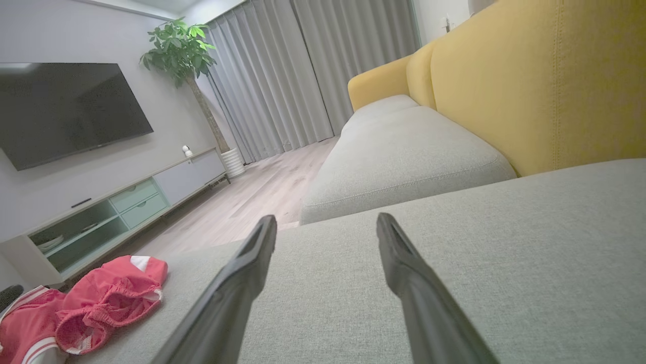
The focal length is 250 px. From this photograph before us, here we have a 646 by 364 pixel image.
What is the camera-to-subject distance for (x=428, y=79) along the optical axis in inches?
57.95

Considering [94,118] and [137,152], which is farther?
[137,152]

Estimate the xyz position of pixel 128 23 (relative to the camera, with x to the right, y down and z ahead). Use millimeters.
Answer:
(-2166, -1988, 2648)

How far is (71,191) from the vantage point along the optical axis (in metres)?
1.89

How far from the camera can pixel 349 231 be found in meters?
0.41

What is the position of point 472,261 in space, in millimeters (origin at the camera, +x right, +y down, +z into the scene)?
(158, 63, 261)

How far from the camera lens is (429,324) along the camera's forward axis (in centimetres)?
6.4

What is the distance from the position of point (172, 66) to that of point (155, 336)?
11.741 ft

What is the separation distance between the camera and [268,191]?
2.27 metres

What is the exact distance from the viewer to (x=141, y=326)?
36.1cm

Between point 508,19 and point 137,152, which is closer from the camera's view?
point 508,19

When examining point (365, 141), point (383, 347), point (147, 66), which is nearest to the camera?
point (383, 347)

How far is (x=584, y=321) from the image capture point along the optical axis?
0.571 ft

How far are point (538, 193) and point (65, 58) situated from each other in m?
3.23

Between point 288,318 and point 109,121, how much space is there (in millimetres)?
2852

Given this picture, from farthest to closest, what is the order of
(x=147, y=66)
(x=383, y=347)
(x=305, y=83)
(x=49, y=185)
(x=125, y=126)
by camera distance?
(x=305, y=83) > (x=147, y=66) > (x=125, y=126) > (x=49, y=185) > (x=383, y=347)

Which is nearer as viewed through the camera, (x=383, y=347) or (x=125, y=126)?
(x=383, y=347)

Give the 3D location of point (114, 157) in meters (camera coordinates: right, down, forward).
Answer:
(-1.944, -0.412, 2.265)

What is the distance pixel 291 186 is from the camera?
2163 mm

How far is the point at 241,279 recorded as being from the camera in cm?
7.8

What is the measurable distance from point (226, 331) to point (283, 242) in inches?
15.47

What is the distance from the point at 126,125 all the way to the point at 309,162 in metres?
1.83

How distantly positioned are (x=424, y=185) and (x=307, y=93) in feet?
11.39
